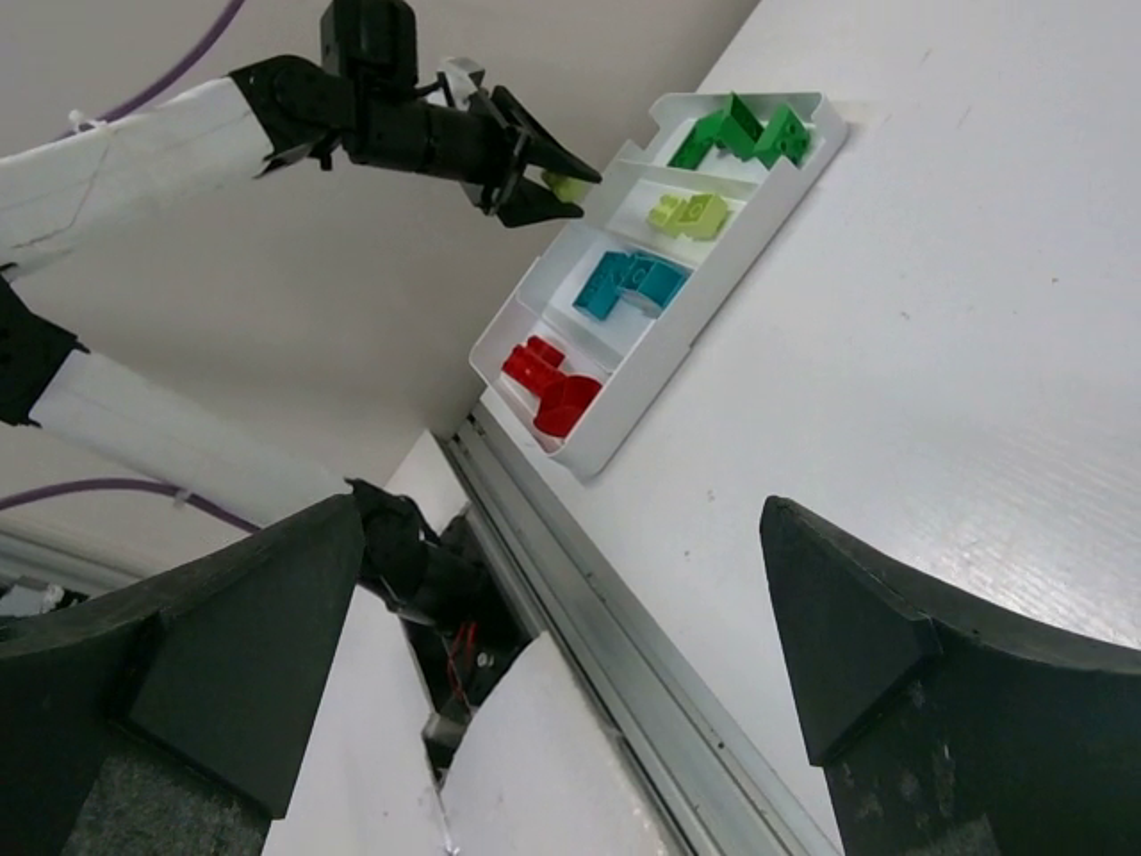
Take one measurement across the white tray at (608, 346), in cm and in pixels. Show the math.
Physical size ~ 35.3 cm
Edge pixels: (525, 425), (768, 95)
Apparent size = sqrt((768 - 525)**2 + (425 - 95)**2) = 410 px
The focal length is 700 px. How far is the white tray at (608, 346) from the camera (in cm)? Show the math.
Distance = focal length * physical size / apparent size = 700 * 35.3 / 410 = 60.3 cm
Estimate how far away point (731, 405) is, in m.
0.481
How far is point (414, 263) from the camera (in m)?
0.765
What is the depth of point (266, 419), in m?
0.763
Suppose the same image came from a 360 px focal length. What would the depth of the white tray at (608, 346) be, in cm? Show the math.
Distance = focal length * physical size / apparent size = 360 * 35.3 / 410 = 31.0 cm
